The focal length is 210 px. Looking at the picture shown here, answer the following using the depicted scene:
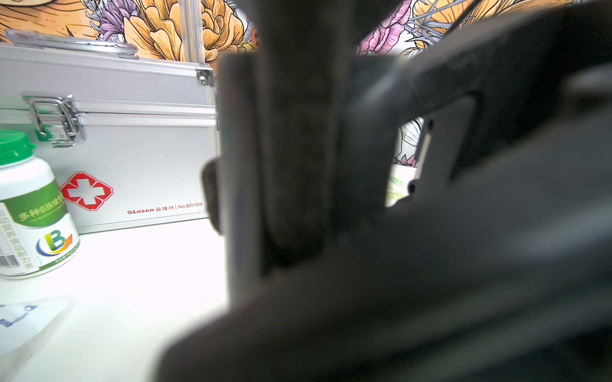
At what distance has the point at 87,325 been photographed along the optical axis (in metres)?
0.157

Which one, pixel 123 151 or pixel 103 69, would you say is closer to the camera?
pixel 103 69

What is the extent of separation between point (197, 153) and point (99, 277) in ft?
0.444

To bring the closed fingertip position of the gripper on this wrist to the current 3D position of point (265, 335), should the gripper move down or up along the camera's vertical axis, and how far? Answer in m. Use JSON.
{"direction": "up", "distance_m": 0.034}

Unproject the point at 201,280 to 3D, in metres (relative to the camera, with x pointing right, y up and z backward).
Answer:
(-0.090, -0.083, -0.198)

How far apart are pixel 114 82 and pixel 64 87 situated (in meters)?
0.036

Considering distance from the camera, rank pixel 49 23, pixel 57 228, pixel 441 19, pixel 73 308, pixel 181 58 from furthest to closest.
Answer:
pixel 181 58 → pixel 441 19 → pixel 49 23 → pixel 57 228 → pixel 73 308

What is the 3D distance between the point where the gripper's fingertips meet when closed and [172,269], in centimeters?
16.5

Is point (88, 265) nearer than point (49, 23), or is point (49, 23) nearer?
point (88, 265)

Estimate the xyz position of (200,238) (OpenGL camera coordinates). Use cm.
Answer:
(-11.3, -5.7, -24.4)

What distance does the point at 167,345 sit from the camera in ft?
0.494

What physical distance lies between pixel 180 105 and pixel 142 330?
18.2cm

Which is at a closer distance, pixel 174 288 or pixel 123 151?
pixel 174 288

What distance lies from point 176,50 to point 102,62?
0.505 m

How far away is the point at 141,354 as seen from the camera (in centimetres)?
14.5

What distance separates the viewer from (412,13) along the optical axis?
47.7 cm

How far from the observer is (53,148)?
0.621 ft

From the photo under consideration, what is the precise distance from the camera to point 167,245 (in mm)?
229

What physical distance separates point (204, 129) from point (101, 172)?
0.345ft

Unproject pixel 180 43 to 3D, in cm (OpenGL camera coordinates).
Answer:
(-33.0, 36.8, -59.7)

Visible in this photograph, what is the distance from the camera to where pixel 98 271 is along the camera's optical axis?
19.4 cm

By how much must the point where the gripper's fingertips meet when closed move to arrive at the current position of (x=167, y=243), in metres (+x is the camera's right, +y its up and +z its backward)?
(-0.143, -0.009, -0.138)

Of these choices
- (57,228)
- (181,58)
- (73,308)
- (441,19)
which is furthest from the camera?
(181,58)

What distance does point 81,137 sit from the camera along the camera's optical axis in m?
0.193

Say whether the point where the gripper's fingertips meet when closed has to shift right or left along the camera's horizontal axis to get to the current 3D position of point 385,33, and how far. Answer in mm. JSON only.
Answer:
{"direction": "right", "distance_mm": 203}

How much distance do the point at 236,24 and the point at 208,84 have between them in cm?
48.4

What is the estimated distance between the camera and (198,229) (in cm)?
25.6
